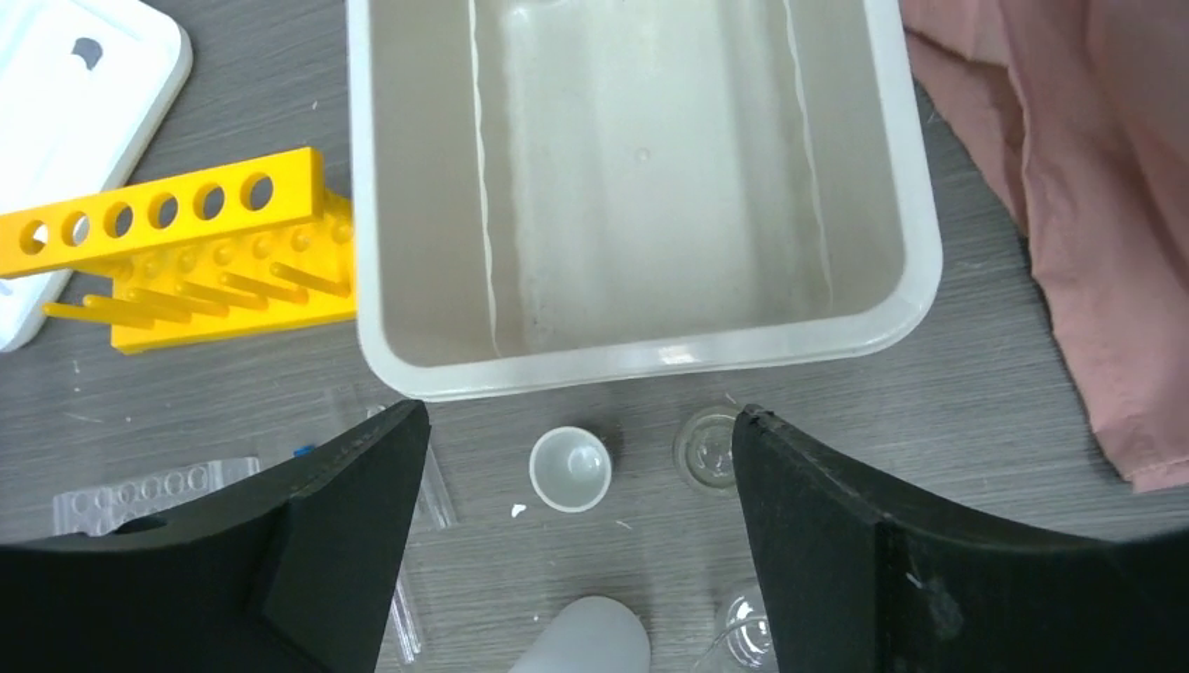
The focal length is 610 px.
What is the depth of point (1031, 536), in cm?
7.2
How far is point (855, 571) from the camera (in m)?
0.08
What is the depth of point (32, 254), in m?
0.36
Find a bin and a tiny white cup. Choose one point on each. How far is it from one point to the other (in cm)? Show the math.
Bin: at (634, 362), depth ≈ 21.3 cm
Tiny white cup: at (572, 468), depth ≈ 33.1 cm
Difference in the image plane ≈ 6.6 cm
Depth difference = 33.1 - 21.3 = 11.8 cm
Straight-line distance = sqrt(difference in the image plane^2 + depth difference^2) = sqrt(6.6^2 + 11.8^2) = 13.5 cm
